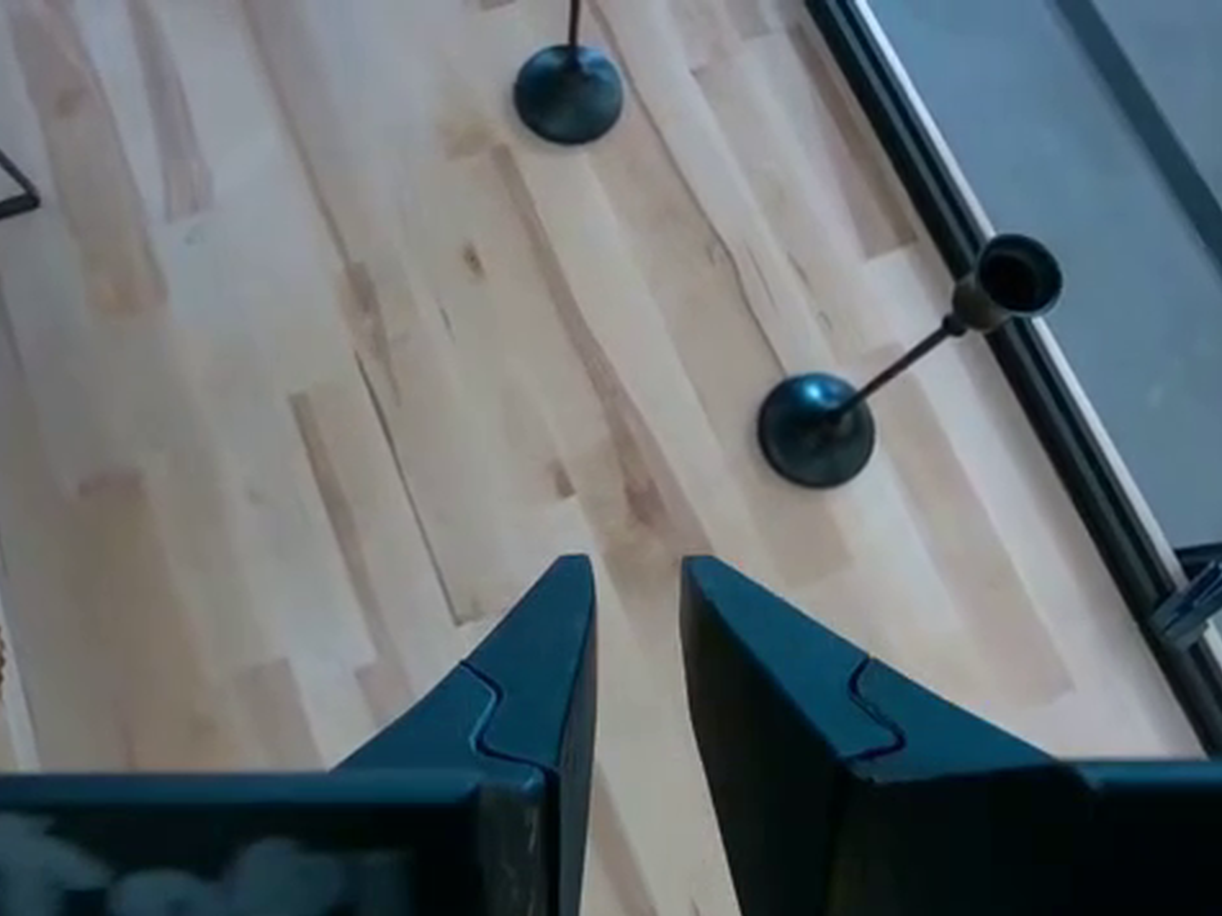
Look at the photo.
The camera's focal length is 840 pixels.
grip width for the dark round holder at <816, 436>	7 cm
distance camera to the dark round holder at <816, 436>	47 cm
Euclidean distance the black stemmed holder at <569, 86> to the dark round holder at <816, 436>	26 cm
